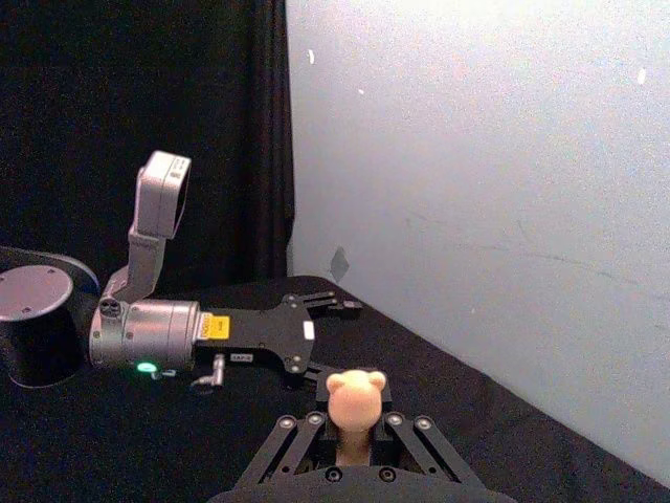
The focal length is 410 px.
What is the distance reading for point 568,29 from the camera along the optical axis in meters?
0.410

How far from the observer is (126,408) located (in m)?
0.442

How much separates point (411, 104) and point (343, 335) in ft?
1.195

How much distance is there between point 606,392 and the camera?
16.41 inches

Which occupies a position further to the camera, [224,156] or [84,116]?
[224,156]

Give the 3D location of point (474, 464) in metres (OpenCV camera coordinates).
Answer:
(0.136, 0.203, 0.390)

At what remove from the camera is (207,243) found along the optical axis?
0.953 meters

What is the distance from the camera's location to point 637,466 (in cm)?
40.1

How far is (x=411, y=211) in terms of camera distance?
2.091 feet

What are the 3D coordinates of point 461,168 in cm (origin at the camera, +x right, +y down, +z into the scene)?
(17.1, -11.1, 54.6)

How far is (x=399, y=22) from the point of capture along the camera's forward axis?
0.614 m

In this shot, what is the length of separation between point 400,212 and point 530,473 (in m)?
0.397

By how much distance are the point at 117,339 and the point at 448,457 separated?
0.273 m

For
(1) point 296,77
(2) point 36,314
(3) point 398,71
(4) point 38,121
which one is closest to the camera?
(2) point 36,314

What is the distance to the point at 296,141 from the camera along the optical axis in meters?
0.936

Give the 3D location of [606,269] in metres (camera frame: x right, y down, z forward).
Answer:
(0.272, 0.018, 0.405)

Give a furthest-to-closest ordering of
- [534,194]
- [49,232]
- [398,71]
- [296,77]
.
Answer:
[296,77] > [49,232] > [398,71] > [534,194]

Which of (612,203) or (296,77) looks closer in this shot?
(612,203)

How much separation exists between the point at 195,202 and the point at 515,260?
26.98 inches

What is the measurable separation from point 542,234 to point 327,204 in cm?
47.2

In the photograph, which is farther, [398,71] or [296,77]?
[296,77]

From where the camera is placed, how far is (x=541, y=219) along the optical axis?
0.457 meters

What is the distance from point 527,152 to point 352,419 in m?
0.429
